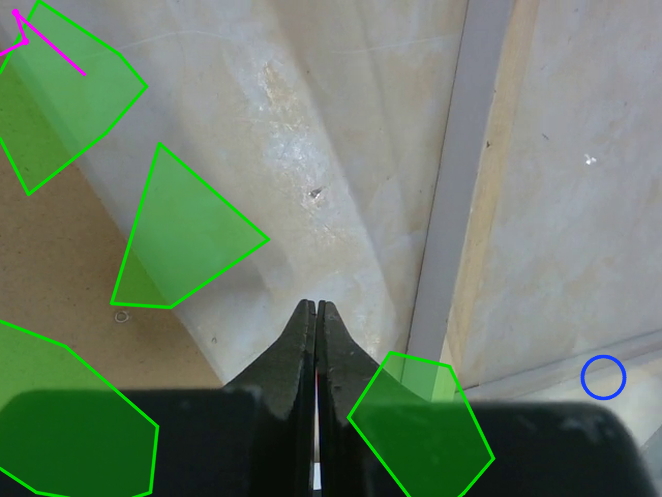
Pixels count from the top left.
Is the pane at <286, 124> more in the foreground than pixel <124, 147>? no
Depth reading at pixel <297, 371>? 84 mm
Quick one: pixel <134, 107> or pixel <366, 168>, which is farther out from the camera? pixel <366, 168>
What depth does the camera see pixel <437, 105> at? 180 mm
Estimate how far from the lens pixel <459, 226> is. 184 mm
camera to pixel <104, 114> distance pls 121 mm
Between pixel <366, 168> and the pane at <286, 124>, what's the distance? 38 mm
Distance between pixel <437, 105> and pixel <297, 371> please 134 mm
